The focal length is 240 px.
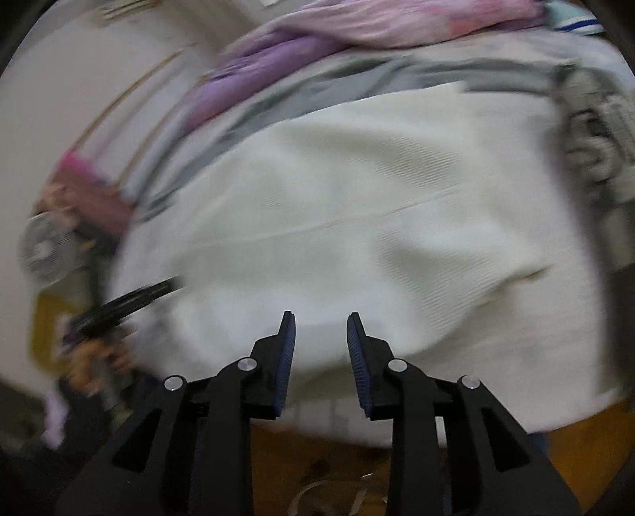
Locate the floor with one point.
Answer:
[318,468]

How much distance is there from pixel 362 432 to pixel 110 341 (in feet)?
1.13

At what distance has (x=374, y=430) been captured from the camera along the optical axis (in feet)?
0.59

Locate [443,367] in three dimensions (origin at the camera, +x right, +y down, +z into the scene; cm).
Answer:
(11.2, 9.1, 17.9)

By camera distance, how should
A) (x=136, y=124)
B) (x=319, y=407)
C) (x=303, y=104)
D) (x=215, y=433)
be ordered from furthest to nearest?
(x=136, y=124)
(x=303, y=104)
(x=319, y=407)
(x=215, y=433)

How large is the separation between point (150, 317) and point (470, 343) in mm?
505

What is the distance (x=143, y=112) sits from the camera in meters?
1.52

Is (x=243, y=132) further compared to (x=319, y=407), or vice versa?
(x=243, y=132)

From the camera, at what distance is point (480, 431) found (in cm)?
4.5

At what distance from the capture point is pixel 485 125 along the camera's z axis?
0.786ft

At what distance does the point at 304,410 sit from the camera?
0.22 metres

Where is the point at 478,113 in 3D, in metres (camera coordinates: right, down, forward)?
(0.237, -0.215, 0.250)

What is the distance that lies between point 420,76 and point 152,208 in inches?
34.00

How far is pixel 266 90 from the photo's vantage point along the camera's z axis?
26.70 inches

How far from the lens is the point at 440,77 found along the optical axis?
0.32 metres

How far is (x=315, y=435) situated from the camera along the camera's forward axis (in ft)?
0.66

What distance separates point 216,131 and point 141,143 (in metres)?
1.49

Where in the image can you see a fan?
(43, 246)

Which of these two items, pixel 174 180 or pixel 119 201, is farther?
pixel 119 201
